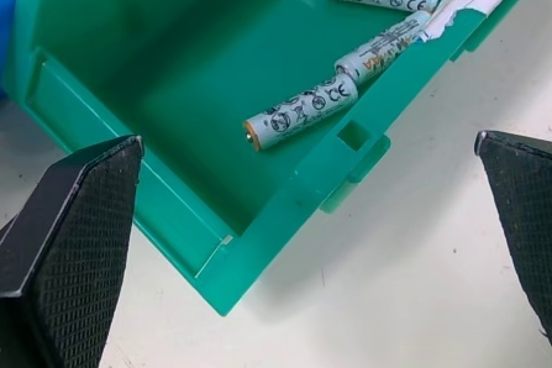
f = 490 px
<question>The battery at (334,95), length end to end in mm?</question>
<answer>53</answer>
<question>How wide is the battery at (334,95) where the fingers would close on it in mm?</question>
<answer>14</answer>
